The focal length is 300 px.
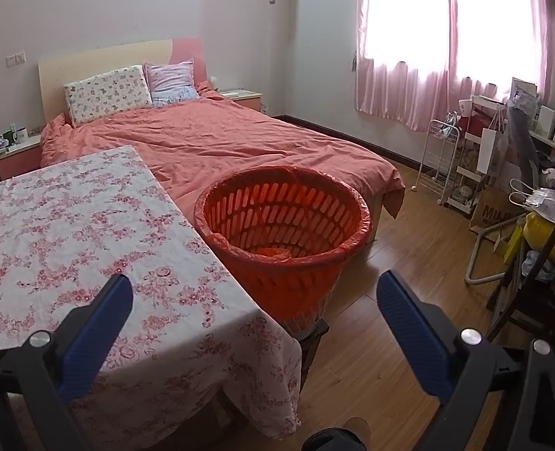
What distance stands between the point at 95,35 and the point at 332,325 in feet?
8.597

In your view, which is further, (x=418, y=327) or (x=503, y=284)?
(x=503, y=284)

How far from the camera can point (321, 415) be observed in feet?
2.665

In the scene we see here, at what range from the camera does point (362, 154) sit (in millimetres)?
1355

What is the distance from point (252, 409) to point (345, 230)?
342 millimetres

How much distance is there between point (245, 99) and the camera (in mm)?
2555

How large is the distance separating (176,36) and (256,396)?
2796mm

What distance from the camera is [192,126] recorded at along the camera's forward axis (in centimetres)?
167.8

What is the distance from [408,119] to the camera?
2.274 meters

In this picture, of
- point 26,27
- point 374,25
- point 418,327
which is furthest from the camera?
point 374,25

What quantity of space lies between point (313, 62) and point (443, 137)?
1739mm

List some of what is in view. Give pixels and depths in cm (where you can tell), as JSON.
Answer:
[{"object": "wooden floor", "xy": [388, 341]}, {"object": "counter", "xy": [31, 228], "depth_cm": 35.7}, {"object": "bed", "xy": [239, 141], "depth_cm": 147.0}, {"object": "orange basket", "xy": [282, 228], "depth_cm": 64.2}]

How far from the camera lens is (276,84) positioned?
3192mm

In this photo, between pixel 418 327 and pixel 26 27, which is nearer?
pixel 418 327

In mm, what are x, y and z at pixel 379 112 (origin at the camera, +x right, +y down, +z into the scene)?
(953, -1012, 2473)

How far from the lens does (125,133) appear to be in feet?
5.065

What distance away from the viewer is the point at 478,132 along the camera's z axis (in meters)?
1.557

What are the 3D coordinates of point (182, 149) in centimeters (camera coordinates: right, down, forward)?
(-46.4, -36.6, 137.0)
